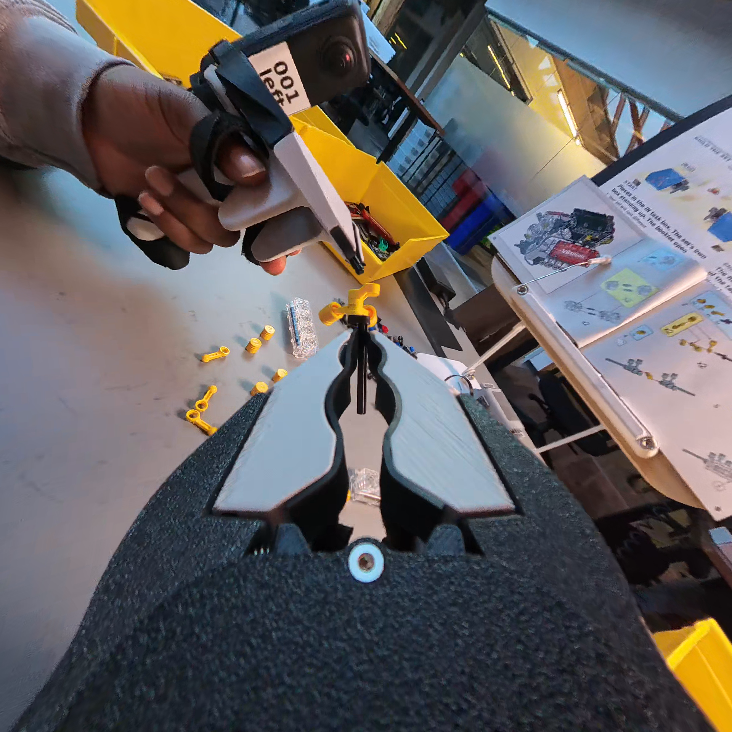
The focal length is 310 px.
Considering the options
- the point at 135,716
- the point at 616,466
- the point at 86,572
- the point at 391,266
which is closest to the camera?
the point at 135,716

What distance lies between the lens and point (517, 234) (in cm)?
38.1

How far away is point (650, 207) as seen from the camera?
1.094 ft

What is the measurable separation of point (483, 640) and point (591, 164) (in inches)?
198.12

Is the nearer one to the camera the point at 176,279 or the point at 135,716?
the point at 135,716

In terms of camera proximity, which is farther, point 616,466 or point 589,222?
point 616,466

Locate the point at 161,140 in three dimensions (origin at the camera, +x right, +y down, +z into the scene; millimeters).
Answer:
(-118, -130, 176)

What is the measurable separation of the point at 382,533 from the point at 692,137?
1.714ft

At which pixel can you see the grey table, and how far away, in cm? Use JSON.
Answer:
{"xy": [99, 317], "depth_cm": 19.9}

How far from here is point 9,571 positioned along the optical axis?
0.121m

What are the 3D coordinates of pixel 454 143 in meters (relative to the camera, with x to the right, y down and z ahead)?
(1.407, -3.536, 4.874)

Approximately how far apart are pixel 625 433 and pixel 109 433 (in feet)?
1.351

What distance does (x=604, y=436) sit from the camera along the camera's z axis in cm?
191.4

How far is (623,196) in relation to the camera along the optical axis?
0.346 m

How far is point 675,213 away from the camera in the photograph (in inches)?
12.74

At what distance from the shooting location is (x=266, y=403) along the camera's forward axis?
0.092 metres

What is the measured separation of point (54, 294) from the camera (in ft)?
0.624

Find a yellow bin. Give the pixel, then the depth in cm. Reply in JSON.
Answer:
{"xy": [380, 186], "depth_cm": 66.0}

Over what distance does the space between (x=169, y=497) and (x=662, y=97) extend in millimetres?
4926

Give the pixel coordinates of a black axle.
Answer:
[361,372]
